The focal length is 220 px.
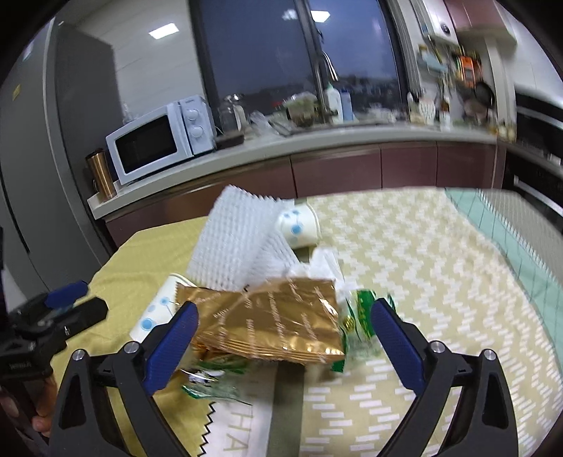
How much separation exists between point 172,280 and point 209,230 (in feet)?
0.225

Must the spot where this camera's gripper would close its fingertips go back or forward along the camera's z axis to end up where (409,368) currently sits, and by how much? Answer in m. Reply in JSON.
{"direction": "back", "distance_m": 0.067}

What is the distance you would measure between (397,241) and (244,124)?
3.063 feet

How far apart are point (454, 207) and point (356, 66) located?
138.2 cm

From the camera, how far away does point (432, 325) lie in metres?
0.147

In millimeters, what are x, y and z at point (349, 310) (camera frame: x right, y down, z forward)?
(47, 48, 143)

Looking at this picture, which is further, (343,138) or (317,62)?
(317,62)

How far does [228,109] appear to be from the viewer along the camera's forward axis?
911mm

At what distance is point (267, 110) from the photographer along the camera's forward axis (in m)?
1.113

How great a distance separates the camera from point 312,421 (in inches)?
4.35

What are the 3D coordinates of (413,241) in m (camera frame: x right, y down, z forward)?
(0.169, -0.002, 0.244)

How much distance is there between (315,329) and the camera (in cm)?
12.1

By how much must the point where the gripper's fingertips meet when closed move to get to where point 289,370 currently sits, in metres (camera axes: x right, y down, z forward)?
(0.003, 0.065, 0.019)

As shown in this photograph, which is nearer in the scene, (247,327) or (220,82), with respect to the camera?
(247,327)

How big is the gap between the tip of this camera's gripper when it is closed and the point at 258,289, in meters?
0.043

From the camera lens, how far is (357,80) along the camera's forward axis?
3.598 ft

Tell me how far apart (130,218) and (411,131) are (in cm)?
109.8

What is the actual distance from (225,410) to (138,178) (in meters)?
0.938

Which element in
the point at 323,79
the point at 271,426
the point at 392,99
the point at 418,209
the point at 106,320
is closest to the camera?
the point at 271,426

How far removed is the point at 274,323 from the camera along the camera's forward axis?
5.00 inches

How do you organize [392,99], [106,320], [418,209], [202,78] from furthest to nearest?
[392,99] > [202,78] > [418,209] > [106,320]

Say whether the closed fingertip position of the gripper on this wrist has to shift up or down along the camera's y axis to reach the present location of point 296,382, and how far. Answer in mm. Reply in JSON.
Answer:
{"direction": "down", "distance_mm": 70}

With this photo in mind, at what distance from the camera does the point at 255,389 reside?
13.9 cm

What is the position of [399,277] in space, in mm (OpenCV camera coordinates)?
(124, 37, 205)

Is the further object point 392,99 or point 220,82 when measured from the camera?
point 392,99

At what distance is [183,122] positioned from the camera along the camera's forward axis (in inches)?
26.29

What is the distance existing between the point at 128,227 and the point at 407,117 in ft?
5.504
